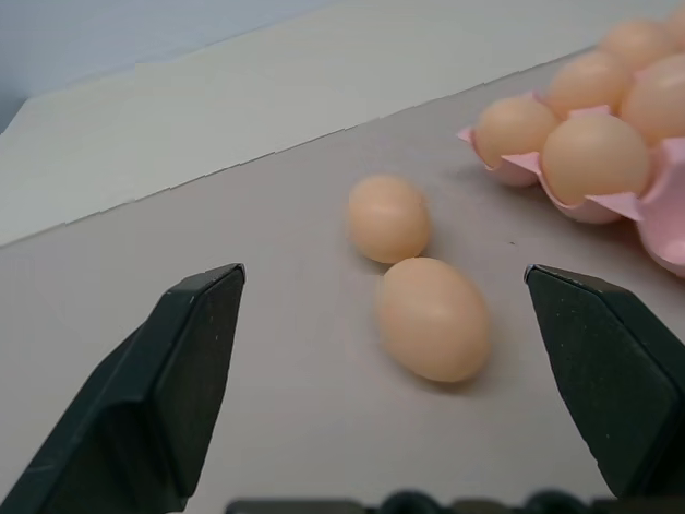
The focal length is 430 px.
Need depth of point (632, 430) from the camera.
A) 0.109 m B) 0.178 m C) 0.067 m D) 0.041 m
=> C)
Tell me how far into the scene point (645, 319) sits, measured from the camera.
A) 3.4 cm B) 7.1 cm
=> B)
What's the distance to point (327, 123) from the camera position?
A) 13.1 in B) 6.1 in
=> A)
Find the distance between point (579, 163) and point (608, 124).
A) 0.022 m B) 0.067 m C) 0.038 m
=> A)
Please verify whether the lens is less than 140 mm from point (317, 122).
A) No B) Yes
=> A)
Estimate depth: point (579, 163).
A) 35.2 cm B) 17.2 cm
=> B)
